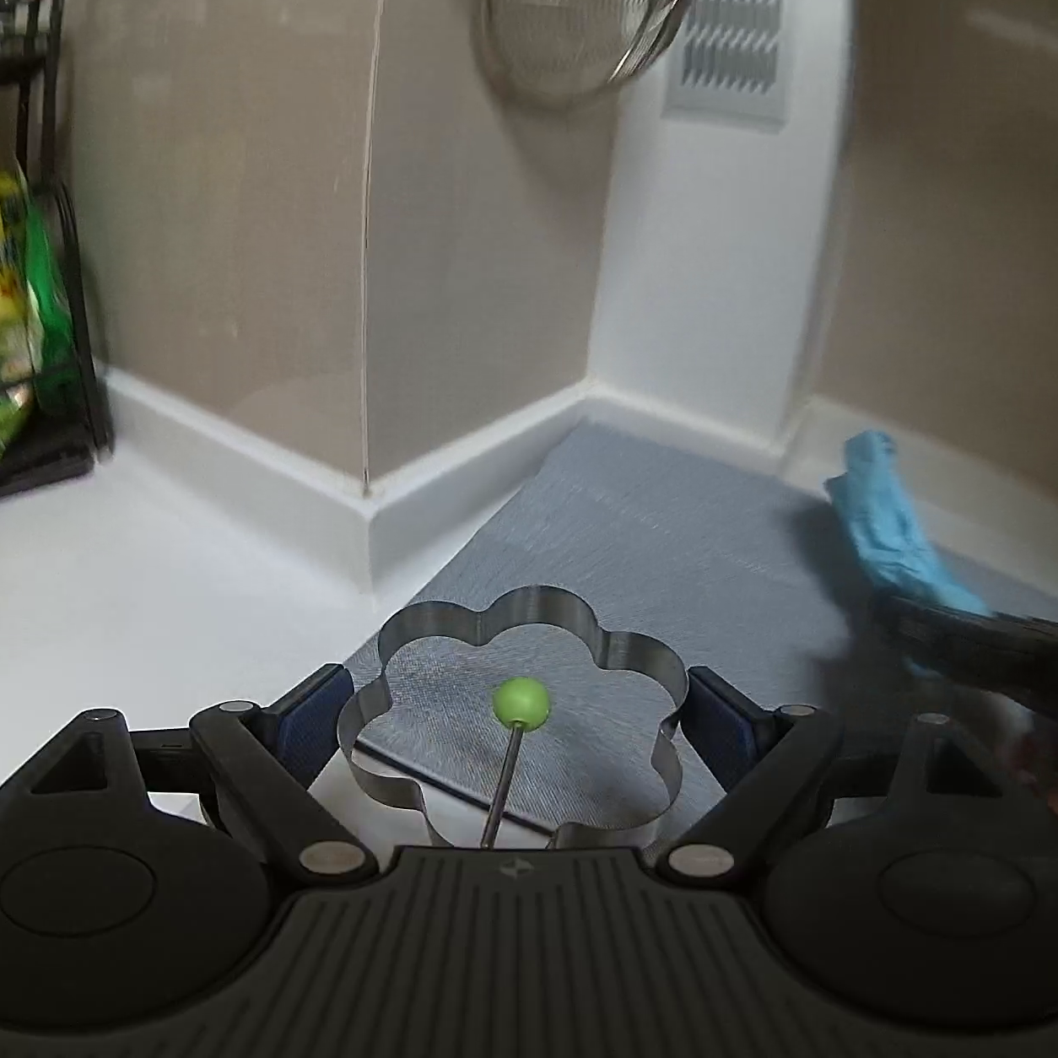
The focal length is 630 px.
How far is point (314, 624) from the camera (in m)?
0.297
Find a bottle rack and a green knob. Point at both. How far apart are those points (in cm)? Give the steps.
Bottle rack: pixel (54, 446), depth ≈ 38.4 cm
Green knob: pixel (518, 701), depth ≈ 13.9 cm
Gap across the image ≈ 38.1 cm
Depth gap = 38.4 - 13.9 = 24.5 cm
Distance = √(gap across the image² + depth gap²) = √(38.1² + 24.5²) = 45.3 cm
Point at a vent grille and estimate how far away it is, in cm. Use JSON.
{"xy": [729, 66], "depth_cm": 30.8}
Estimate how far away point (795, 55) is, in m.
0.285
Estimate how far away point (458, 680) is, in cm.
25.7
